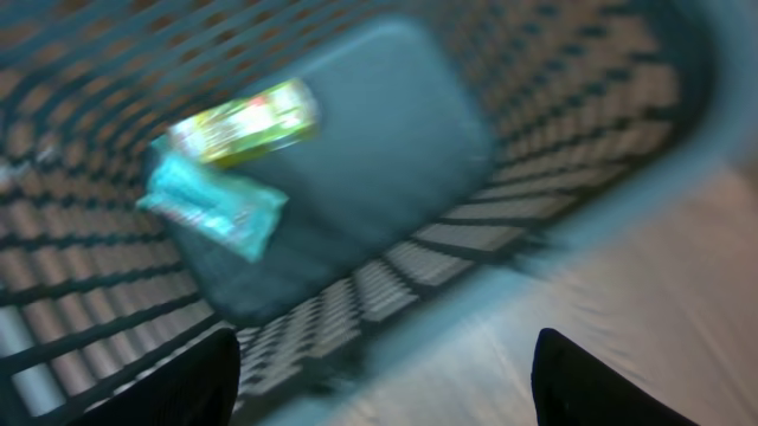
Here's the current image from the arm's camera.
[INFO] lateral correction for the grey gridded basket at x=525, y=114: Right
